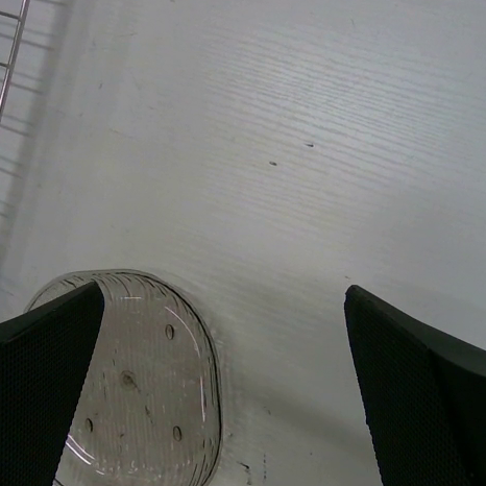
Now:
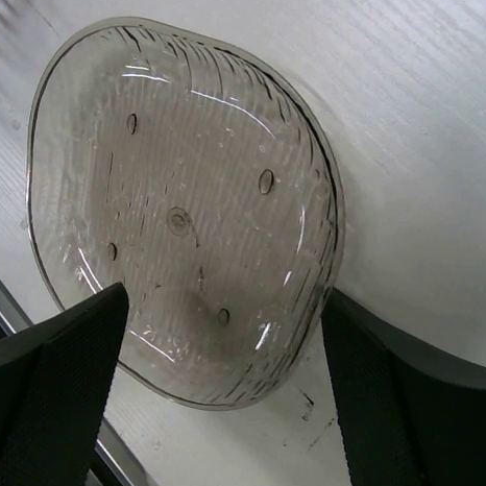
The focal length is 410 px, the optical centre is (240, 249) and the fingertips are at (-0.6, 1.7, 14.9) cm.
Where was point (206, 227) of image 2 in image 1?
[145, 376]
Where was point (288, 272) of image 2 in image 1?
[201, 382]
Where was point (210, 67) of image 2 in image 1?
[118, 283]
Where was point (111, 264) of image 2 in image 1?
[90, 435]
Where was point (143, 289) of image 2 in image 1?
[117, 443]
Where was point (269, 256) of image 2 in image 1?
[188, 375]
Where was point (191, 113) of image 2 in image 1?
[115, 311]
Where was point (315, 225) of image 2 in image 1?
[203, 345]
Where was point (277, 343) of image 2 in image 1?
[212, 434]
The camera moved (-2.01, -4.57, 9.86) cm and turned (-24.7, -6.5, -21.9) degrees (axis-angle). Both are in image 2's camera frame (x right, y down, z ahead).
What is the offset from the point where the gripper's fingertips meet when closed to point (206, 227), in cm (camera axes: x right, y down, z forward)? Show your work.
Same point in image 1: (145, 376)
Lens distortion: small
Corrected for the turn = (145, 376) rotated by (24.7, 6.5, 21.9) degrees = (188, 164)
Disparity in y = 164 - 227 = -63 px
Pixels from centre = 164 - 249 = -85 px
Depth = (focal length * move down - pixels from centre * move ahead) / disparity = (410 * (-4.57) - (-85) * 9.86) / (-63) = (-1873.7 - (-838.1)) / (-63) = -1035.6 / (-63) = 16.4 cm
Right of the camera = (x - centre x) * depth / focal length = (206 - 240) * 16.4 / 410 = -1.4 cm
Down from the camera = (y - centre y) * depth / focal length = (227 - 249) * 16.4 / 410 = -0.9 cm
From the fingertips = (right, down, depth) - fingertips = (-1.4, -0.9, 16.4) - (-0.6, 1.7, 14.9) = (-0.8, -2.6, 1.5) cm
Between the fingers? no
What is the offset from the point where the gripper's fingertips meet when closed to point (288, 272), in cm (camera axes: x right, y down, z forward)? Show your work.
Same point in image 1: (201, 382)
Lens distortion: small
Corrected for the turn = (201, 382) rotated by (24.7, 6.5, 21.9) degrees = (236, 190)
Disparity in y = 190 - 272 = -82 px
Pixels from centre = 190 - 249 = -59 px
Depth = (focal length * move down - pixels from centre * move ahead) / disparity = (410 * (-4.57) - (-59) * 9.86) / (-82) = (-1873.7 - (-581.74)) / (-82) = -1291.96 / (-82) = 15.8 cm
Right of the camera = (x - centre x) * depth / focal length = (288 - 240) * 15.8 / 410 = 1.8 cm
Down from the camera = (y - centre y) * depth / focal length = (272 - 249) * 15.8 / 410 = 0.9 cm
From the fingertips = (right, down, depth) - fingertips = (1.8, 0.9, 15.8) - (-0.6, 1.7, 14.9) = (2.4, -0.8, 0.9) cm
Between the fingers? maybe
